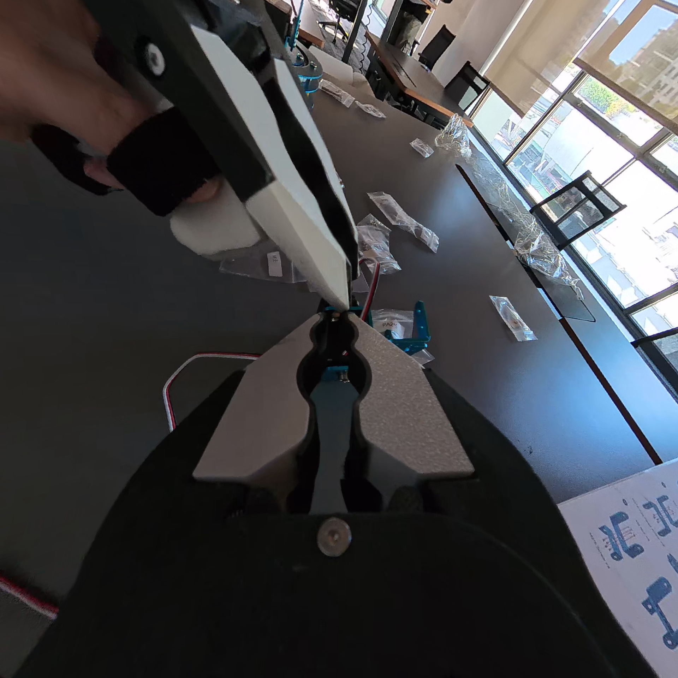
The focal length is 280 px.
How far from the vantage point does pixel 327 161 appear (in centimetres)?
14.0

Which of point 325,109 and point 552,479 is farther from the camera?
point 325,109

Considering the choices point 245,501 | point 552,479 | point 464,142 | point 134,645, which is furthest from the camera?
point 464,142

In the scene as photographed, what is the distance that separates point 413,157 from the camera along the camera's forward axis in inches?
19.24

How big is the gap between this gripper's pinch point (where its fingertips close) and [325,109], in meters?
0.440

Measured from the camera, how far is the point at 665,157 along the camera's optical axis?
250.8 centimetres

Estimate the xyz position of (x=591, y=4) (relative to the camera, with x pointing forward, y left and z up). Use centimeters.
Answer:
(295.4, -262.0, 347.5)

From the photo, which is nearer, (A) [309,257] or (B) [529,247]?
(A) [309,257]

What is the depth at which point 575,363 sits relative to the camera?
34.5cm

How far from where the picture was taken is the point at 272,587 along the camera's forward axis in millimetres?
44

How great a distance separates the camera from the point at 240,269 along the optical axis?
20.8 centimetres

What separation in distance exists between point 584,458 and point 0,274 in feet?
1.419

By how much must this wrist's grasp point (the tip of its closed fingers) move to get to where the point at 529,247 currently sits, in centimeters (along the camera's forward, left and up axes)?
(30.3, -30.8, 13.4)

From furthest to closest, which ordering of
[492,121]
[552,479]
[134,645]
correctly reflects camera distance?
[492,121], [552,479], [134,645]

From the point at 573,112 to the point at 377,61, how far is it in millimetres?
2335

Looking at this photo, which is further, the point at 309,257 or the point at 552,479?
the point at 552,479

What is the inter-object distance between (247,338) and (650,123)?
13.992ft

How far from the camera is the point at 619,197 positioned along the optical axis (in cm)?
278.9

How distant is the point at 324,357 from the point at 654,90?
432.9cm

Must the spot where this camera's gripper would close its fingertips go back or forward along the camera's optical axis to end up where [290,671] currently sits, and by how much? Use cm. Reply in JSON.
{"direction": "back", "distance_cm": 11.6}

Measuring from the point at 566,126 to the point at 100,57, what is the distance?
15.570 ft

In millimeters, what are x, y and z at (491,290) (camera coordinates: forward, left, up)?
(352, -189, 60)

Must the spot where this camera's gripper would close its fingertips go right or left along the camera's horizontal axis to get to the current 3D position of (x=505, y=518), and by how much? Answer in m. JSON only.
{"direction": "right", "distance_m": 0.035}

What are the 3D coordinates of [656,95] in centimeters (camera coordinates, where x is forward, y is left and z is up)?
(253.0, -282.8, 216.6)

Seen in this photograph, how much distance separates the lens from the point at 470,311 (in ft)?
1.007

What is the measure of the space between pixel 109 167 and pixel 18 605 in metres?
0.149

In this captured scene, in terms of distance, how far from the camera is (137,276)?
0.173 metres
